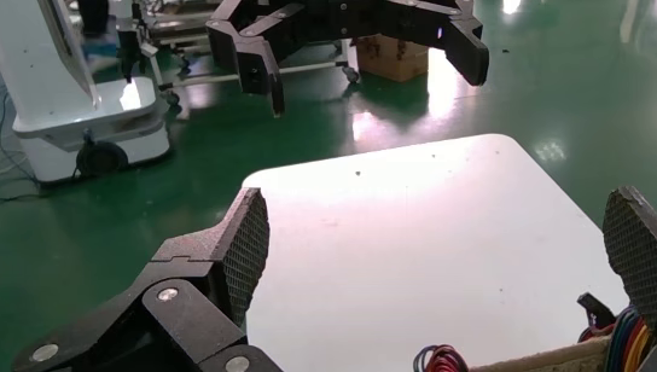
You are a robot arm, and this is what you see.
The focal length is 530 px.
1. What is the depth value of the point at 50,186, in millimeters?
2318
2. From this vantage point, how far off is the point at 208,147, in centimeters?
246.8
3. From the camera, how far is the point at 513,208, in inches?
33.4
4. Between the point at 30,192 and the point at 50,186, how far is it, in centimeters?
7.1
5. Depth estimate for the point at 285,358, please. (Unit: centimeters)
65.2
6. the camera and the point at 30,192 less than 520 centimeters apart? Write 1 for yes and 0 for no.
1
